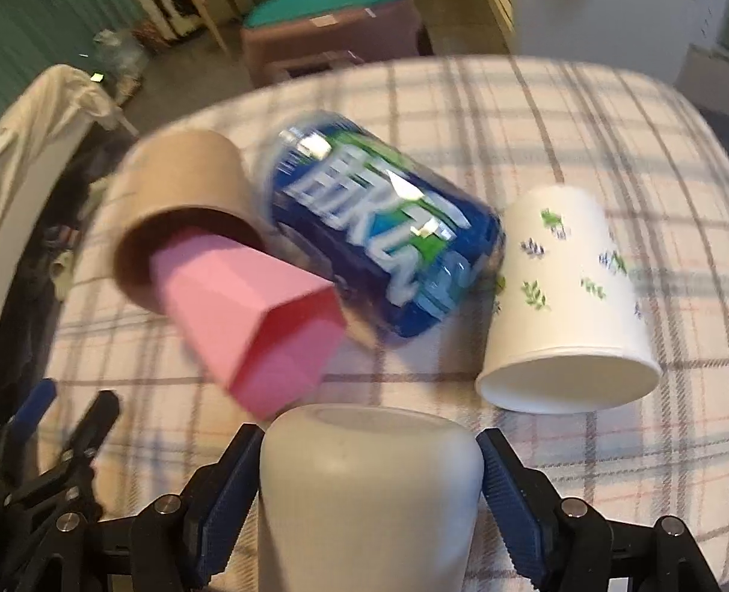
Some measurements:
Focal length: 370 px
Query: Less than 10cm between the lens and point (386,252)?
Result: No
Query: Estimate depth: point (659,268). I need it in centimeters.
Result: 16.2cm
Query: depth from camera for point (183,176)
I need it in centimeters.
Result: 16.5cm
